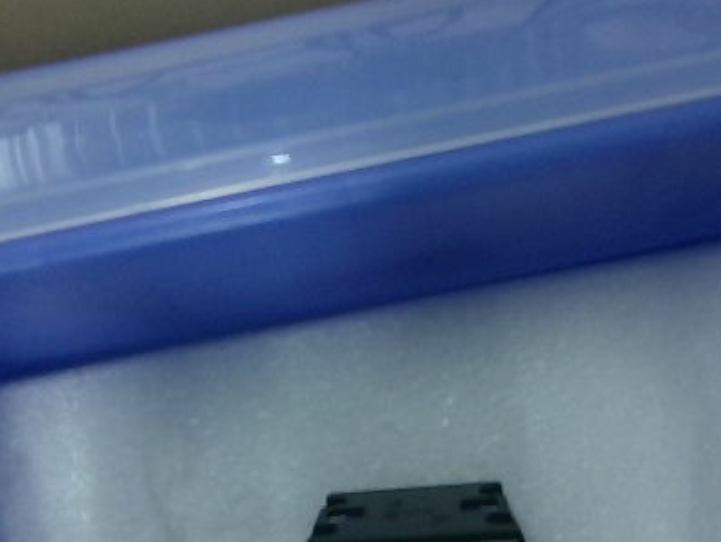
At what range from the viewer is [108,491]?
0.528ft

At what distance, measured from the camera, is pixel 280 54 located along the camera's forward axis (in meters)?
0.133

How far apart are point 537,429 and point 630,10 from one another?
7.5 centimetres

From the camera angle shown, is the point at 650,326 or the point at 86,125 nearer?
the point at 86,125

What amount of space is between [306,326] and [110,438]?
4.3 cm

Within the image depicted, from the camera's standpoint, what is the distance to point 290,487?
159mm

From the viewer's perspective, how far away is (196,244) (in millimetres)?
124

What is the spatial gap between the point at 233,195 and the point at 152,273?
2.1 centimetres

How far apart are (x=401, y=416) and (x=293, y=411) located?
0.067ft

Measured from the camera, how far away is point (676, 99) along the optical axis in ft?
0.387

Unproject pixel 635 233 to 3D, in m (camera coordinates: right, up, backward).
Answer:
(0.049, 0.007, -0.149)

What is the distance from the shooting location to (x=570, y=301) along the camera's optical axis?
0.515 ft

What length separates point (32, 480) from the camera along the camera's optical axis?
16.1cm

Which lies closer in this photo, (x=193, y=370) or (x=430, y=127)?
(x=430, y=127)

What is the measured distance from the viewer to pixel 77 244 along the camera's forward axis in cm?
12.1

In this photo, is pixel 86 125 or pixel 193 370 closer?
pixel 86 125

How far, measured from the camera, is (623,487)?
15.7cm

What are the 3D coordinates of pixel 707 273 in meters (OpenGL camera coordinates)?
(0.064, -0.001, -0.156)

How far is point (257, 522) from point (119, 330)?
0.147 ft

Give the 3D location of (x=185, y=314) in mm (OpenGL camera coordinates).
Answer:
(-30, -8, -148)

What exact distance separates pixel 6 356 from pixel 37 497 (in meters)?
0.029
